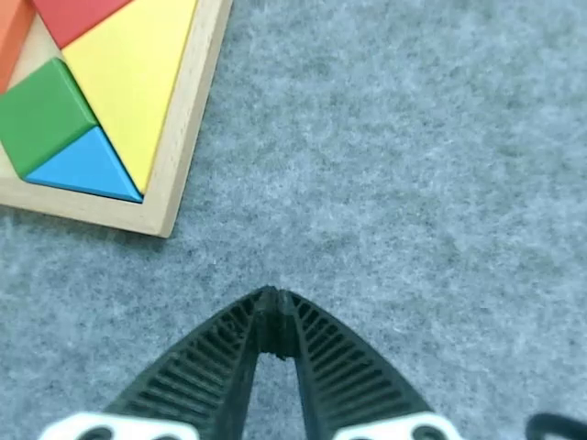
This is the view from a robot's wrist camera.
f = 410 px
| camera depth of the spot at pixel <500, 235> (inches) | 5.3 |
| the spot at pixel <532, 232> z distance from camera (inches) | 5.2 |
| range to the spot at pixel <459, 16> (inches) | 5.8 |
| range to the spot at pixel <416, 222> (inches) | 5.4 |
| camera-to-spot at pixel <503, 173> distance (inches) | 5.4 |
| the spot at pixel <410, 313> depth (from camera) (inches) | 5.3 |
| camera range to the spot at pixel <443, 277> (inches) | 5.3 |
